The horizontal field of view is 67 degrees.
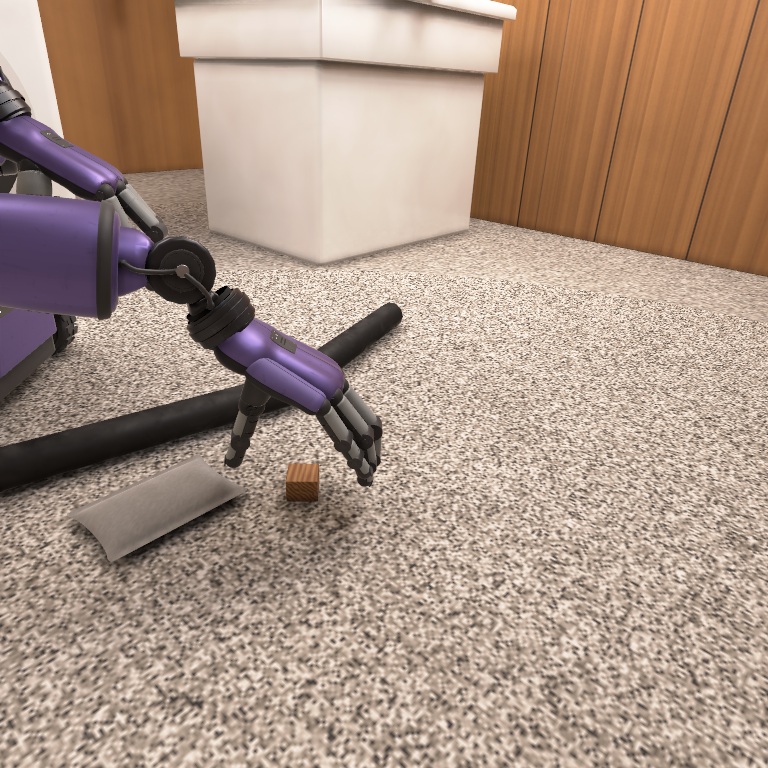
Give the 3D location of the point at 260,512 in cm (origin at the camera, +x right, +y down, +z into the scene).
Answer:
(-19.1, 19.8, 89.4)

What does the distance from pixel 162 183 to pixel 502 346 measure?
2920 mm

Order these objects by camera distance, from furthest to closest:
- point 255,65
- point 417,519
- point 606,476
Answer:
point 255,65 > point 606,476 > point 417,519

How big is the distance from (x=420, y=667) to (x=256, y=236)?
193.6cm

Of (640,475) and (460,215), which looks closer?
(640,475)

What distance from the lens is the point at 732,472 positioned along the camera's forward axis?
3.425 ft

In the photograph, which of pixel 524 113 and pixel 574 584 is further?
pixel 524 113

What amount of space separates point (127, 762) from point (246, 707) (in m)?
0.118

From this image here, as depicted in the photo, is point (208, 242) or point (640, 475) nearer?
point (640, 475)

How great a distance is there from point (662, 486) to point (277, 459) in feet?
2.196

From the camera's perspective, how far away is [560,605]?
0.756 m

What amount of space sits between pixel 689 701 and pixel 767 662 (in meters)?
0.130

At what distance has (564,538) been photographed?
0.870 meters

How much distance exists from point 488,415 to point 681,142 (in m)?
1.772

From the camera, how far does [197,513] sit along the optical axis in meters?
0.862

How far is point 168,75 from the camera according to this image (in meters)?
3.880

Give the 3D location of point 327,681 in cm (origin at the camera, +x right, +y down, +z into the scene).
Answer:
(-6.3, 33.2, 64.6)

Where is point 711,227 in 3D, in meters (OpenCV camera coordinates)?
(1.304, -0.623, 2.305)

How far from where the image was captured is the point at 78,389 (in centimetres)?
121.7

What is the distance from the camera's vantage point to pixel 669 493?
3.217ft

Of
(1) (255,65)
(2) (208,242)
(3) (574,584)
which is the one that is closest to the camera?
(3) (574,584)

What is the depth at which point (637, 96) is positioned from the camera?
233.5 cm

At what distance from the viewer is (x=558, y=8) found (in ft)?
7.969
